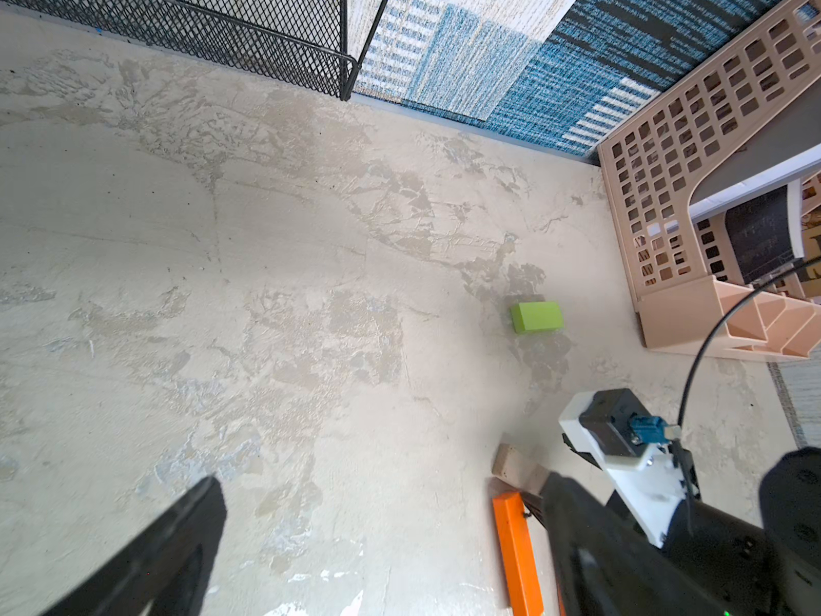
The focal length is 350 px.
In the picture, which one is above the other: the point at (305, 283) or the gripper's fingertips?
the point at (305, 283)
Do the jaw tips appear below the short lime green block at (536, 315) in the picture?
yes
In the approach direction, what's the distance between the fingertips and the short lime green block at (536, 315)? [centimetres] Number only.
27.3
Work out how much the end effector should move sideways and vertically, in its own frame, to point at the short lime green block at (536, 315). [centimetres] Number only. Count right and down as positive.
(+15.5, +9.9)
